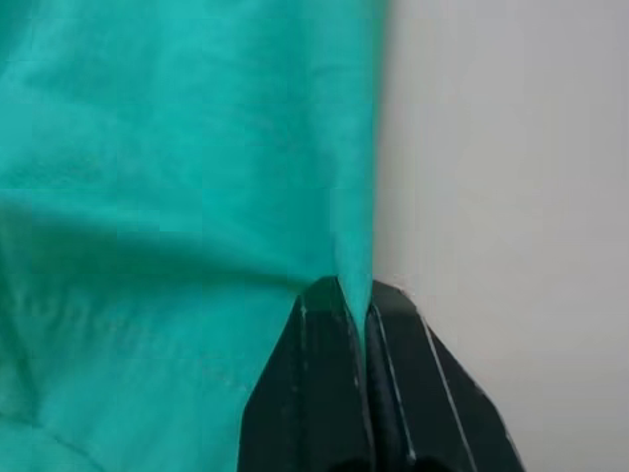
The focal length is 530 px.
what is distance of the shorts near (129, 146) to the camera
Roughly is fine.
11 centimetres

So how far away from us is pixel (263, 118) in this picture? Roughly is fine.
11 centimetres

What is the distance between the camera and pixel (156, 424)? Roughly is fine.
10 centimetres

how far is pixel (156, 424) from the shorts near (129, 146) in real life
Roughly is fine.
6 centimetres

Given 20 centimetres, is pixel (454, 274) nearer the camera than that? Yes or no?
yes

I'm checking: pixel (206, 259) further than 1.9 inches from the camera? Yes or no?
yes

